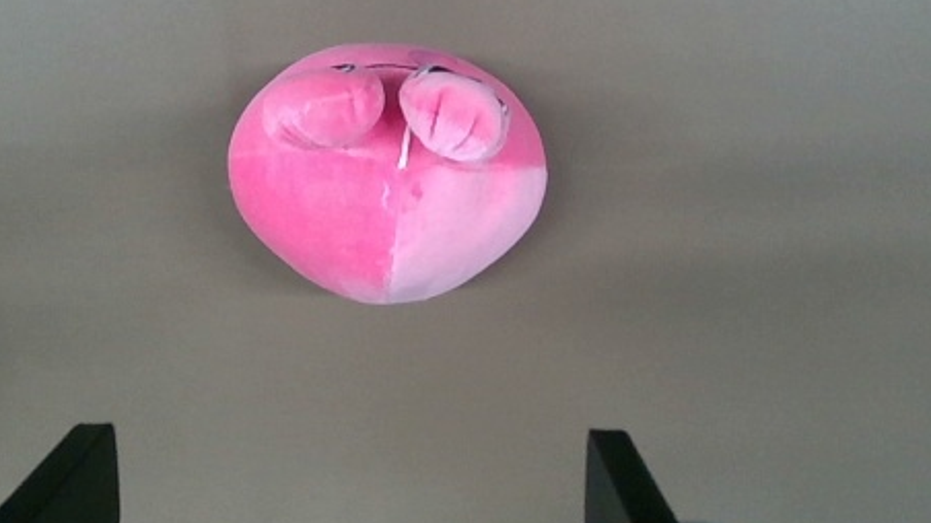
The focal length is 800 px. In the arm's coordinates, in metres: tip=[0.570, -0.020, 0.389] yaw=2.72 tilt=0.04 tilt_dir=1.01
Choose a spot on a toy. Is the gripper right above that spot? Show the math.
Toy: pixel (388, 165)
Going straight down, the gripper lands at: (389, 204)
Gap right in the picture ≈ 0.000 m
Gap up in the picture ≈ 0.020 m
Picture right, in the arm's axes = (cos(yaw), sin(yaw)) = (cos(2.72), sin(2.72)) = (-0.912, 0.409)
Picture up, in the arm's axes = (-sin(yaw), cos(yaw)) = (-0.409, -0.912)
Move = gap right × picture right + gap up × picture up = 0.000 × (-0.912, 0.409) + 0.020 × (-0.409, -0.912) = (-0.008, -0.018) m
New position = tip + move = (0.570, -0.020) + (-0.008, -0.018) = (0.562, -0.038) m
Distance to move = √((-0.008)² + (-0.018)²) = 0.01970 m
Lined up (within 0.02 m)? 0.01970 < 0.02, so yes
